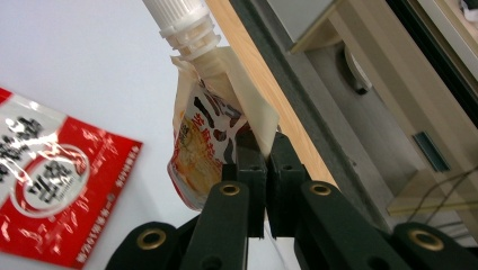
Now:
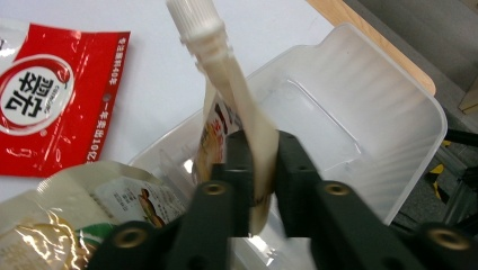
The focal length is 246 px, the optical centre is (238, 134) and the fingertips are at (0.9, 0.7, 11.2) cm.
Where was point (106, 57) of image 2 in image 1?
[118, 160]
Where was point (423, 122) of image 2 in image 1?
out of view
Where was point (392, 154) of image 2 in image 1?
out of view
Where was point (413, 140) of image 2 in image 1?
out of view
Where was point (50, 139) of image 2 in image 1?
[56, 226]
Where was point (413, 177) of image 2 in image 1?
out of view
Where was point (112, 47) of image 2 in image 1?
[125, 152]
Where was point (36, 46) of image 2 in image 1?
[66, 137]
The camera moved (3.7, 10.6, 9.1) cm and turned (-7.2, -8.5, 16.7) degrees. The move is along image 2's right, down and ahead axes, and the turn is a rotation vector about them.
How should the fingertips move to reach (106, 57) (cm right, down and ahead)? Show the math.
Same point in image 1: (118, 160)
Lens distortion: small
Without the rotation = (118, 160) rotated by (7.2, 8.5, -16.7) degrees = (168, 155)
Disparity in y = 155 - 57 = 98 px
Pixels from centre = 155 - 134 = 21 px
Depth = (focal length * move down - pixels from centre * move ahead) / disparity = (246 * 10.6 - 21 * 9.1) / 98 = (2607.6 - 191.1) / 98 = 2416.5 / 98 = 24.7 cm
Right of the camera ~ -13.4 cm
Down from the camera ~ -7.8 cm
Offset = (right, down, depth) - fingertips = (-13.4, -7.8, 24.7) - (0.9, 0.7, 11.2) = (-14.3, -8.5, 13.5) cm
Is that point where the fingertips would close? no
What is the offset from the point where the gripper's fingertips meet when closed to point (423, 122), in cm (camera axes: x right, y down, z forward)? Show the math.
Same point in image 1: out of view, so can't triangulate
Estimated depth ~ 21.3 cm
Right of the camera ~ 16.2 cm
Down from the camera ~ -1.1 cm
Offset = (right, down, depth) - fingertips = (16.2, -1.1, 21.3) - (0.9, 0.7, 11.2) = (15.3, -1.8, 10.1) cm
Is that point where the fingertips would close? no
